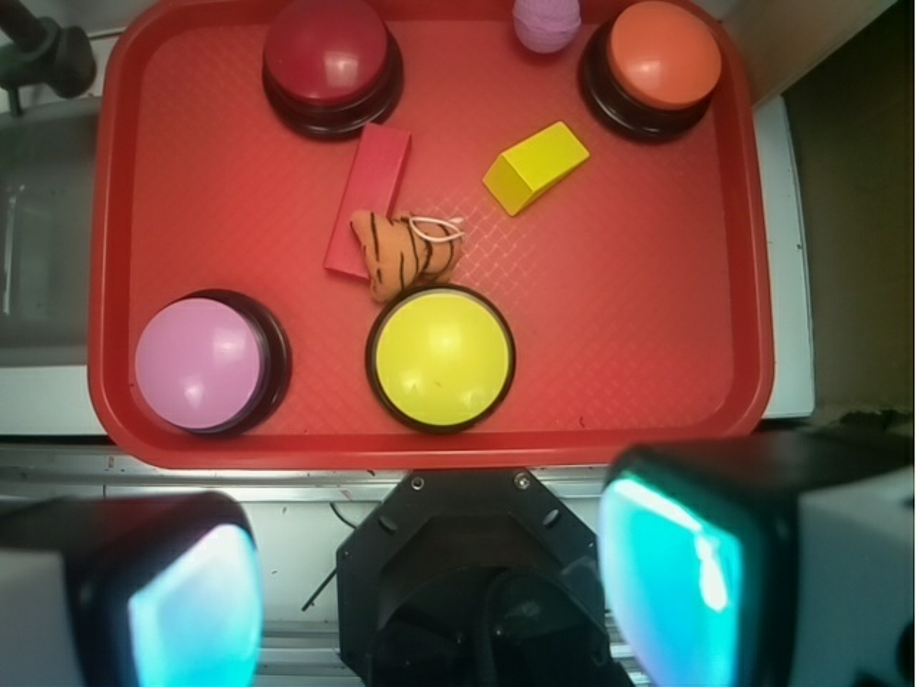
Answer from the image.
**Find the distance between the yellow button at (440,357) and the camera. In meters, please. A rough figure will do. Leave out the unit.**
0.25

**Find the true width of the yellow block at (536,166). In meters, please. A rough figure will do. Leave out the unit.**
0.03

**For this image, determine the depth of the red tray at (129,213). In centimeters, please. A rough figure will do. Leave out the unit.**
29

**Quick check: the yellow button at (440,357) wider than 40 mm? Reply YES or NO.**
YES

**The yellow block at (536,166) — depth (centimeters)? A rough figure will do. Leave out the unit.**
27

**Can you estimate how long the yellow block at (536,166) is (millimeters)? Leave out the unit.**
63

